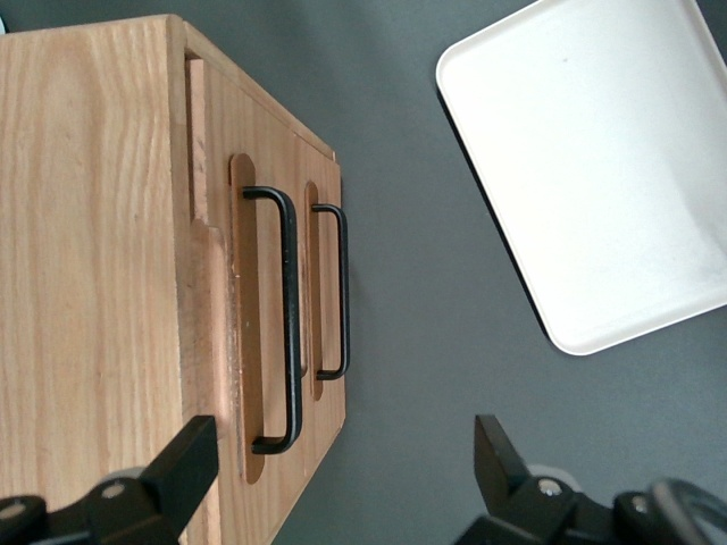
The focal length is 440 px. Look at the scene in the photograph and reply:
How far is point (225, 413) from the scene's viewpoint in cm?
25.2

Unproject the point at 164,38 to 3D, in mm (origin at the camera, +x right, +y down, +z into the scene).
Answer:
(-102, -117, 216)

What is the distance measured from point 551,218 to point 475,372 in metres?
0.202

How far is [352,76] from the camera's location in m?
0.530

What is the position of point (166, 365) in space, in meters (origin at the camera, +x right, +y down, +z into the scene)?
(-0.106, 0.048, 0.228)

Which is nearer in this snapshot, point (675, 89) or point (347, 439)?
point (675, 89)

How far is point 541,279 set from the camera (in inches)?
19.79

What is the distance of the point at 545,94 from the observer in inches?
19.23

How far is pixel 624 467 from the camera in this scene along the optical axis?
1.645 feet

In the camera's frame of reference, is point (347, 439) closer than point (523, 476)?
No

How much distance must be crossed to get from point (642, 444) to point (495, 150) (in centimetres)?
37.7

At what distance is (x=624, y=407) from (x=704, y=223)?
0.221 meters

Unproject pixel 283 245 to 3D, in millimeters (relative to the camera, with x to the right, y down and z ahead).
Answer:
(-54, -17, 279)

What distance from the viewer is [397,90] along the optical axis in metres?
0.521

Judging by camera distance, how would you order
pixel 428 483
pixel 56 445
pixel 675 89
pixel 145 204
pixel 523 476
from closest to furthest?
pixel 523 476 < pixel 145 204 < pixel 56 445 < pixel 675 89 < pixel 428 483

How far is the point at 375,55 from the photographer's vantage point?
0.522 m

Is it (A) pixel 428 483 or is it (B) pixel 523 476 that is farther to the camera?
(A) pixel 428 483

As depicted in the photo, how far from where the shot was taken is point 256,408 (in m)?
0.280

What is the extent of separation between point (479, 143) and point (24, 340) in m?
0.456

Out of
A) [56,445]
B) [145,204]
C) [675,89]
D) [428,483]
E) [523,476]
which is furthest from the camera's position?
[428,483]

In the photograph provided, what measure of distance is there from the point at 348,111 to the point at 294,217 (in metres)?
0.302

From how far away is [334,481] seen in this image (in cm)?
57.2

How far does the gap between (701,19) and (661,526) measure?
56.8 cm
